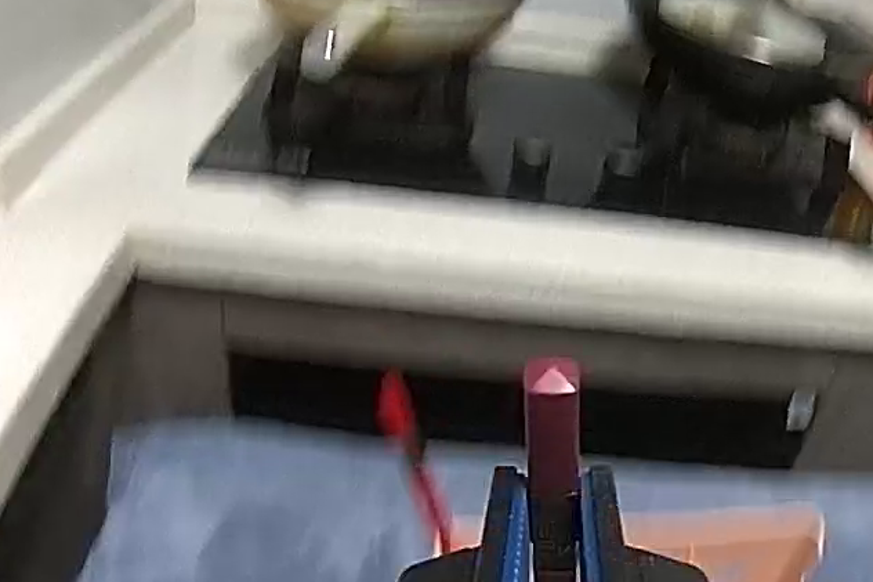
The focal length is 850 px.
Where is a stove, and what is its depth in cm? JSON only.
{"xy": [477, 129], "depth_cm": 94.8}
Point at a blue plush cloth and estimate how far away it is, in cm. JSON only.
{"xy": [246, 546], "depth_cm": 49.3}
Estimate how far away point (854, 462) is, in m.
0.90
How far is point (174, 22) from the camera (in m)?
1.05
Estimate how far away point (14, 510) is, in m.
0.49
